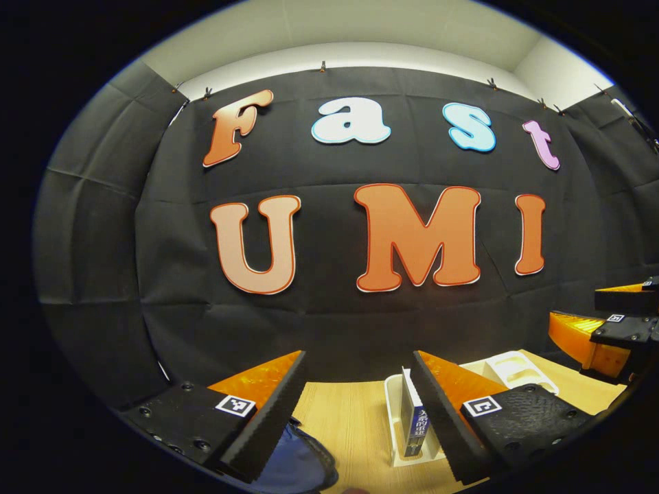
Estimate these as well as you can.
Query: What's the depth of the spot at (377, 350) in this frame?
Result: ~0.60 m
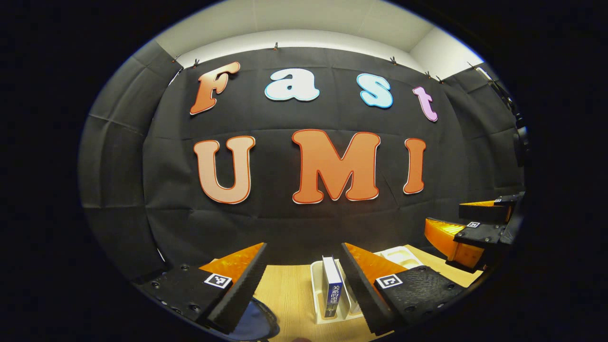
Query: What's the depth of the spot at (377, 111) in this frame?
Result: ~0.61 m
